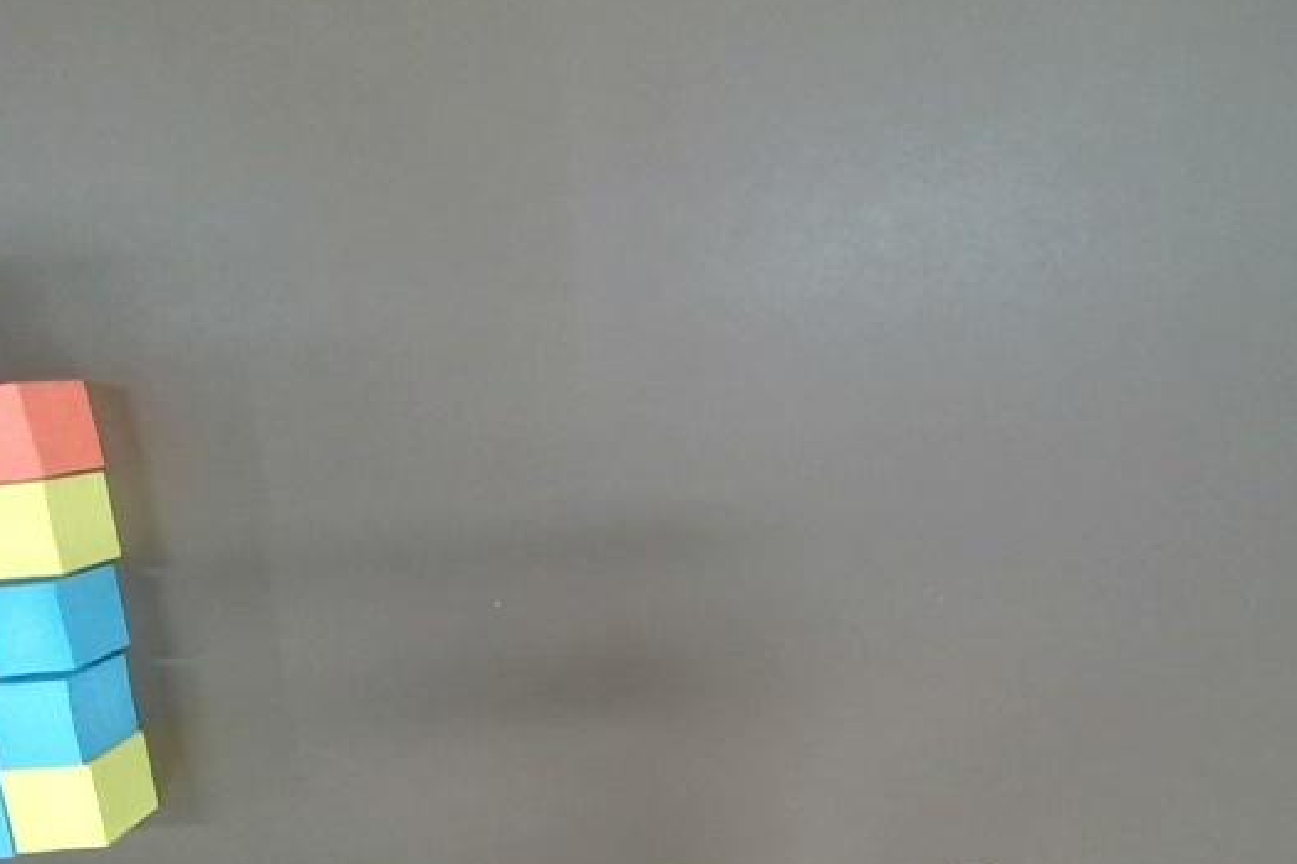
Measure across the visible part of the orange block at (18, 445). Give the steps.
Physical span ≈ 6.0 cm
Endpoints: (11, 384), (23, 480)
Span in the image = √((23 - 11)² + (480 - 384)²) = 97 px
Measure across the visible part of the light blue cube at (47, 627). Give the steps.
Physical span ≈ 6.1 cm
Endpoints: (40, 580), (55, 671)
Span in the image = √((55 - 40)² + (671 - 580)²) = 92 px
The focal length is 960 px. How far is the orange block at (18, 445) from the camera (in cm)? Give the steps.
Distance from the camera = focal length × physical span / span in the image = 960 × 6.0 / 97 = 59.4 cm
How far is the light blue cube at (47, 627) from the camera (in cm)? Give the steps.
Distance from the camera = focal length × physical span / span in the image = 960 × 6.1 / 92 = 63.7 cm
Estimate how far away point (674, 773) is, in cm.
69.2
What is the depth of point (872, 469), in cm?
64.4
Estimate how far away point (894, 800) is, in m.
0.691
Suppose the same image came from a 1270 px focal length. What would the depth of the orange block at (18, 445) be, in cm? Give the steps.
Distance from the camera = focal length × physical span / span in the image = 1270 × 6.0 / 97 = 78.6 cm
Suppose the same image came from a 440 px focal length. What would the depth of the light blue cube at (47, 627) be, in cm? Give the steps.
Distance from the camera = focal length × physical span / span in the image = 440 × 6.1 / 92 = 29.2 cm
